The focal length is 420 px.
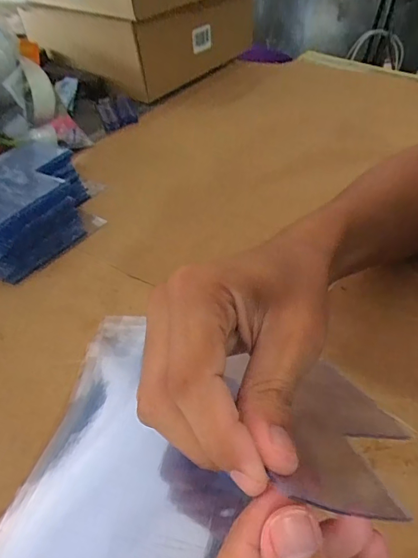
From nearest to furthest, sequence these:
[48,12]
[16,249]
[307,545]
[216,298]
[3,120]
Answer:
1. [307,545]
2. [216,298]
3. [16,249]
4. [3,120]
5. [48,12]

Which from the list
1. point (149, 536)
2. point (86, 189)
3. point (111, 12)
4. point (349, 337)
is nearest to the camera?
point (149, 536)

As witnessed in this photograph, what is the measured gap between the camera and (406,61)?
40.12 inches

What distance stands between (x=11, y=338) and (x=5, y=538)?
14.5cm

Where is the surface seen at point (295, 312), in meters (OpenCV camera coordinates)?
(0.036, 0.014, 0.178)

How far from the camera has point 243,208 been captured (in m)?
0.425

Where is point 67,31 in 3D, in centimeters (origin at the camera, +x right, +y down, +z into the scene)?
(-21.6, -37.8, 66.9)

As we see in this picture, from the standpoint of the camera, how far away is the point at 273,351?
0.557 feet

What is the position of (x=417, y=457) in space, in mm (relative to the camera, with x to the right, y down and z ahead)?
(122, 104, 241)

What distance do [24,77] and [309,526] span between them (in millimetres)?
567

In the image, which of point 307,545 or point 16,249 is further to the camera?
point 16,249

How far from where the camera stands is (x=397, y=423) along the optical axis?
0.842 ft

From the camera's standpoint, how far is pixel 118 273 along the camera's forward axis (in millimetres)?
367

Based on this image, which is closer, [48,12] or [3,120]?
[3,120]

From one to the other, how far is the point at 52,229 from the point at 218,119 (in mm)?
287

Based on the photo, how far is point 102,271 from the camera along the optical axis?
37.1 cm

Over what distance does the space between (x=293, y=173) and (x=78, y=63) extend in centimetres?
44.9

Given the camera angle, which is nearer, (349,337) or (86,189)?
(349,337)

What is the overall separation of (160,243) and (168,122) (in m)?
0.248

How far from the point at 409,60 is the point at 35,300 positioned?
3.460ft

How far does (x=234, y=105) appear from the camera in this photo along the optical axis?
581 millimetres

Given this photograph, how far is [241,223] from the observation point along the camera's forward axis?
0.408 metres

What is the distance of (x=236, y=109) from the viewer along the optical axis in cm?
57.1
